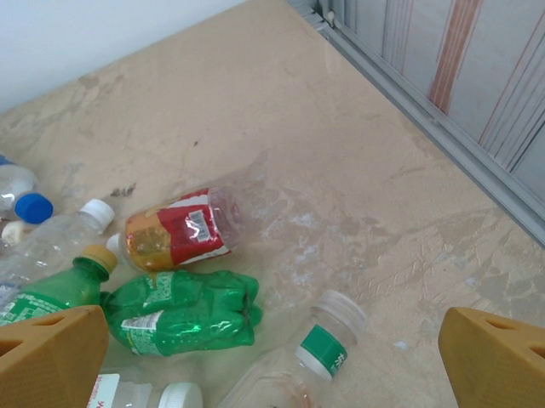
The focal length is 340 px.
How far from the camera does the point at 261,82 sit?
434mm

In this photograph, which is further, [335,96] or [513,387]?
[335,96]

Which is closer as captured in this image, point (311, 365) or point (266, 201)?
point (311, 365)

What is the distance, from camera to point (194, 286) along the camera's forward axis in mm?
265

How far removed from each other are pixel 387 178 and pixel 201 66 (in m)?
0.312

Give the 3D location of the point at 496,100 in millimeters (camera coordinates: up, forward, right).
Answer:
(100, 328, 224)

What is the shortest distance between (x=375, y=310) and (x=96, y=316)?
0.743 ft

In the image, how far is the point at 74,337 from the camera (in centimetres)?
8.0

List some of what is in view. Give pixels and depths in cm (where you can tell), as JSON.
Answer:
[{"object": "crushed green bottle", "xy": [183, 310], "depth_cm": 25.2}, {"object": "green band", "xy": [319, 348]}, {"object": "red-labelled bottle", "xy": [183, 225], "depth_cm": 27.0}]

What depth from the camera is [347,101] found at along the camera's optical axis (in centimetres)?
38.8

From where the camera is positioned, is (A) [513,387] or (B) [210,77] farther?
(B) [210,77]

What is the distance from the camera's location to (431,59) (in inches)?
15.28

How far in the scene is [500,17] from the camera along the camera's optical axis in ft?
0.943

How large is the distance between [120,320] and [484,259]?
0.294 m

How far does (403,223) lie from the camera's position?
299mm

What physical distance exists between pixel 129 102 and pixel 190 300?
331mm

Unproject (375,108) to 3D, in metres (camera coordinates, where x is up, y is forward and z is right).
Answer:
(0.105, 0.374, 0.118)

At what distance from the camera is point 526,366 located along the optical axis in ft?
0.208
